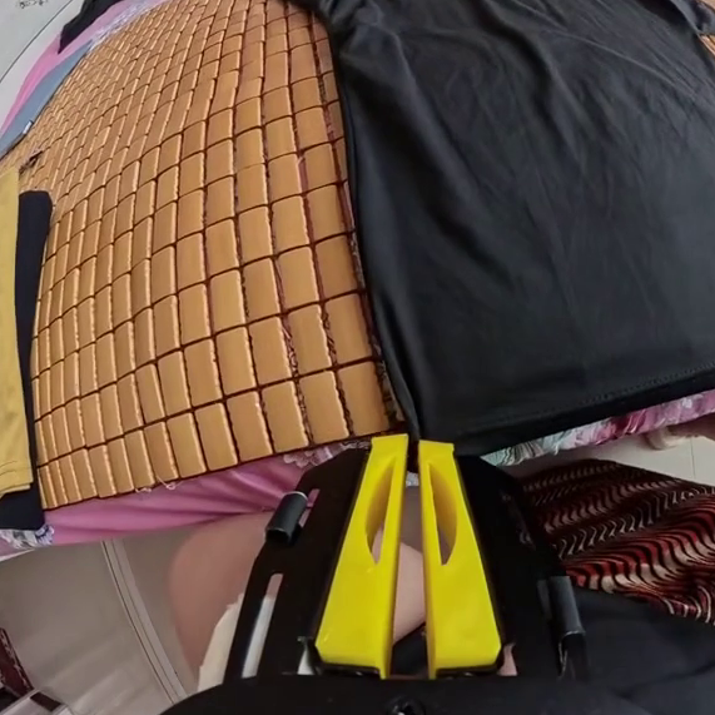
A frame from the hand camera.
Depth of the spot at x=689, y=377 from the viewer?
Approx. 15.9 cm
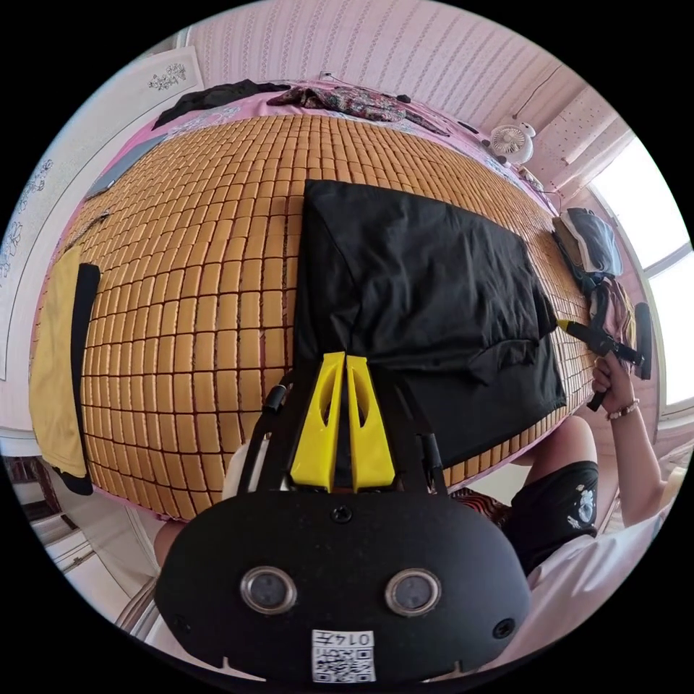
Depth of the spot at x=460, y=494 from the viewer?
Approx. 38.5 cm
